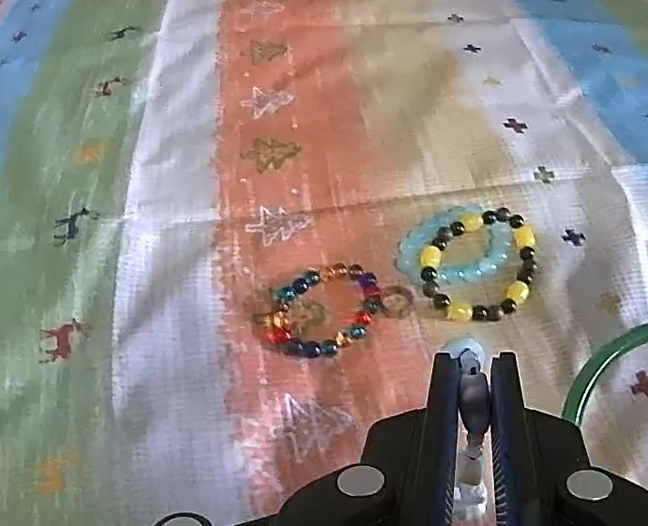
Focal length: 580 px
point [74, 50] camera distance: 50.8 cm
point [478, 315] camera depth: 32.9 cm
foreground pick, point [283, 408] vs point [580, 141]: point [283, 408]
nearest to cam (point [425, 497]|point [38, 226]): point [425, 497]
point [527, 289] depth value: 33.6 cm
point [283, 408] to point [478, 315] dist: 12.6 cm
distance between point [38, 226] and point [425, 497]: 37.2 cm
